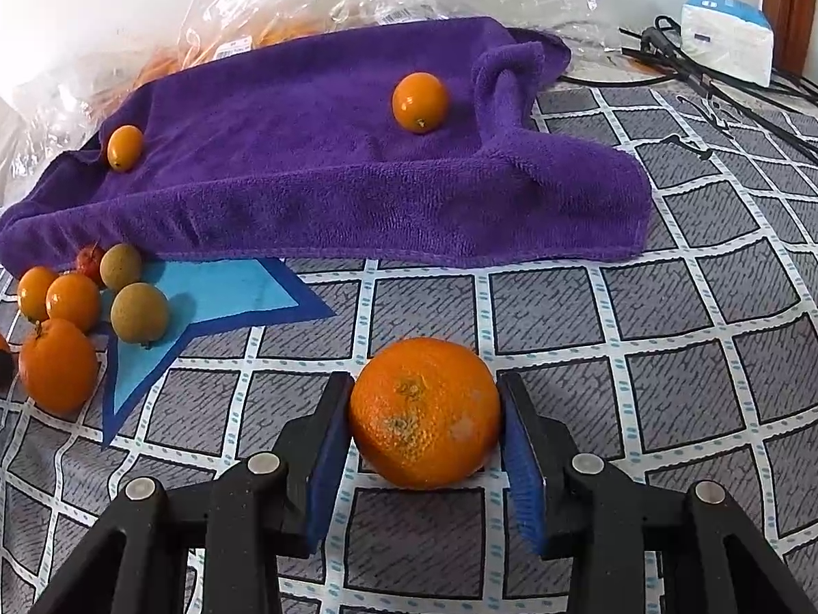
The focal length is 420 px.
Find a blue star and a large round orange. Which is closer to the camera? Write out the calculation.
Blue star: pixel (213, 297), depth ≈ 16.8 cm
Large round orange: pixel (426, 402), depth ≈ 9.5 cm
Depths: 9.5 < 16.8
Answer: large round orange
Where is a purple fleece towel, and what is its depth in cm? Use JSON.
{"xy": [278, 149], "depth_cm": 23.2}
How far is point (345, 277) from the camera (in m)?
0.164
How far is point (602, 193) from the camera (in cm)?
14.3
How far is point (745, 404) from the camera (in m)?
0.102
